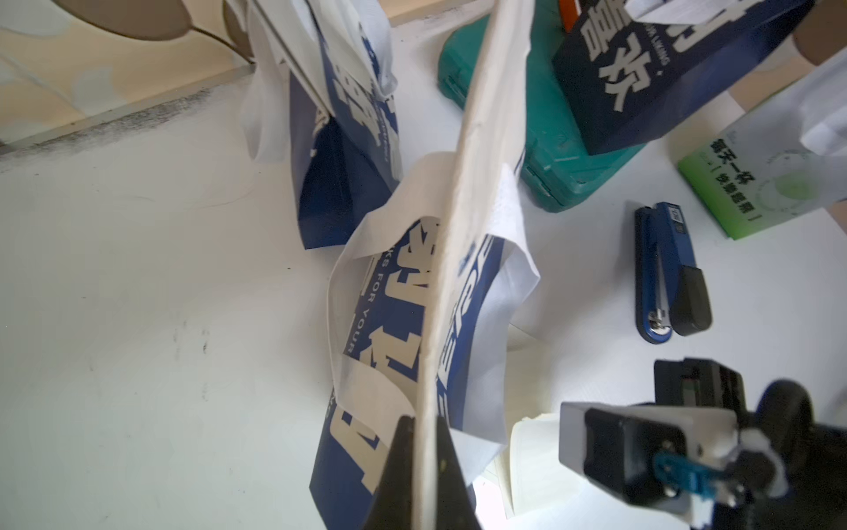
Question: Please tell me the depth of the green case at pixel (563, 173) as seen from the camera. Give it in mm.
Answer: approx. 320 millimeters

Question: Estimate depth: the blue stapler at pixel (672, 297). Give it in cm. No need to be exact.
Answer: approx. 31 centimeters

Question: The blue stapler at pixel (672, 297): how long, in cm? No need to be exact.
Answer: approx. 15 centimeters

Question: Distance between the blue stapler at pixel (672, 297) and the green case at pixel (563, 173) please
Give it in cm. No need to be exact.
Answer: approx. 16 centimeters

